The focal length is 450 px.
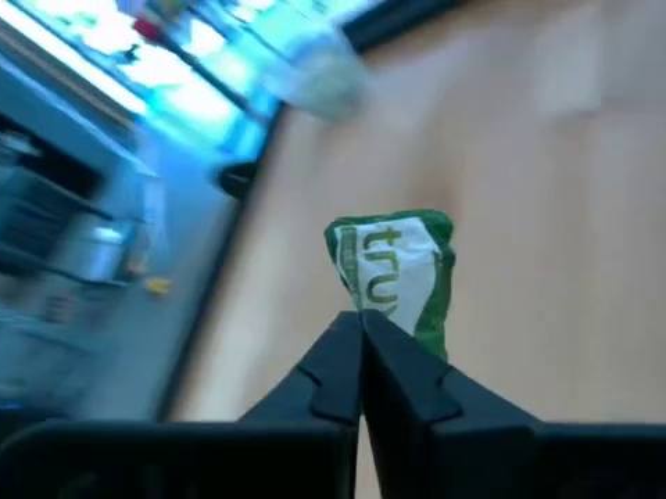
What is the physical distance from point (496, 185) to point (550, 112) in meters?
0.067

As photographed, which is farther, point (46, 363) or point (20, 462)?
point (46, 363)

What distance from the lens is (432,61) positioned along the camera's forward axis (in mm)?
469

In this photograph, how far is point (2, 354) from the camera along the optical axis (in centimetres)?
248.8

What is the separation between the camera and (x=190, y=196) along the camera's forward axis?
287.9 centimetres

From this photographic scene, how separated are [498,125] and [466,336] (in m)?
0.179

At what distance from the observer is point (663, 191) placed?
0.262 meters

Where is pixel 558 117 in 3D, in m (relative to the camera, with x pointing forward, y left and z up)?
(0.334, -0.165, 0.097)

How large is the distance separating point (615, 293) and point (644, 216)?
0.049 meters

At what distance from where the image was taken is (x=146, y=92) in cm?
373.3

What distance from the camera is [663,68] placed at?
0.980ft

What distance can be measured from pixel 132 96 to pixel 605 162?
13.470 ft

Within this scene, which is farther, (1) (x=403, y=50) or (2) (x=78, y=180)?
(2) (x=78, y=180)

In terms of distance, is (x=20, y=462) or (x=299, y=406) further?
(x=299, y=406)

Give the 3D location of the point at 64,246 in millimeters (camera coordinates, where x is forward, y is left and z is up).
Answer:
(2899, 1784, 23)

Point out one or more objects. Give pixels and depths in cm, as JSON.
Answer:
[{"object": "Truvia sachet", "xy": [397, 279], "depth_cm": 11.8}]

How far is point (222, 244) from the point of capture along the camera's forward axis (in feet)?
1.785

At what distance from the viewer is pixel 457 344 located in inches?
11.78
